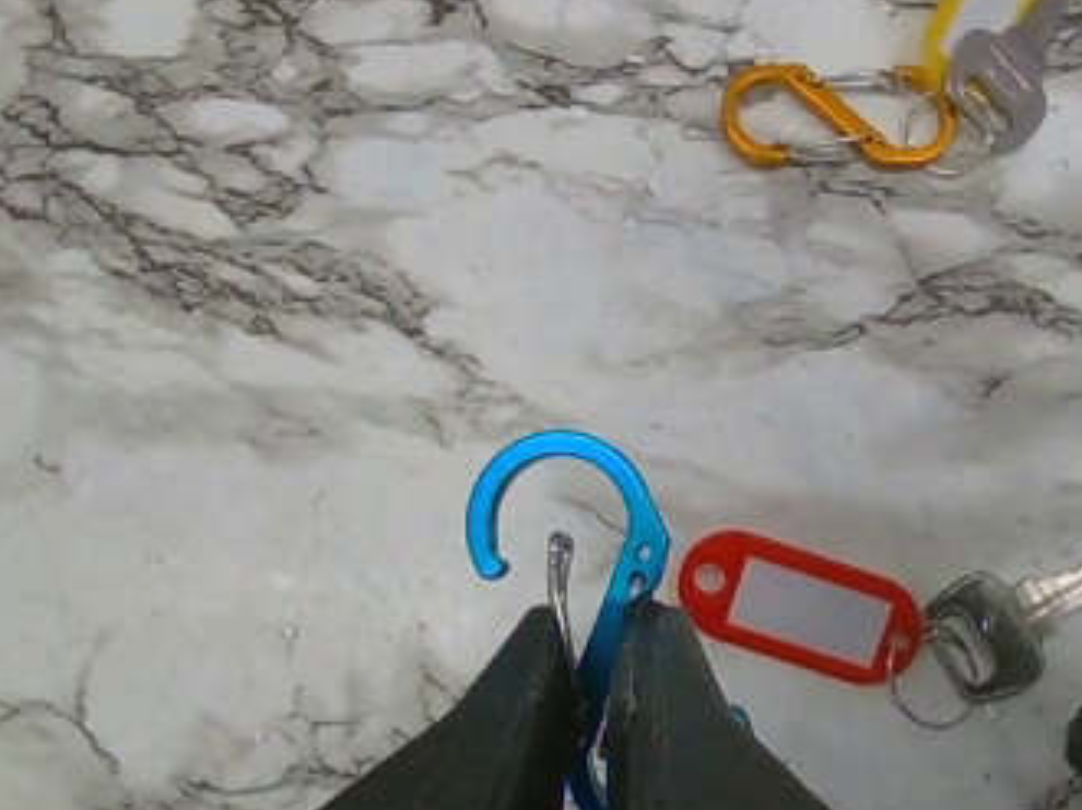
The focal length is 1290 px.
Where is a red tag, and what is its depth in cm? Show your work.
Location: (804, 608)
Edges: (784, 658), (816, 555)
Span in the image = sqrt((816 - 784)^2 + (658 - 555)^2) = 108 px
Actual span ≈ 2.1 cm
Distance = focal length * actual span / span in the image = 1290 * 2.1 / 108 = 25.1 cm
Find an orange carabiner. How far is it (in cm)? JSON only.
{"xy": [893, 155], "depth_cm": 27.5}
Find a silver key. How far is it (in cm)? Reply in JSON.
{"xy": [988, 624], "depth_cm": 25.8}
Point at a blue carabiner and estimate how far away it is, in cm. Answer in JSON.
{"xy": [637, 572], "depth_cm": 14.6}
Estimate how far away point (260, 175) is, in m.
0.270
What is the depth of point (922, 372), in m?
0.270
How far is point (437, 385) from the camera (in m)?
0.262
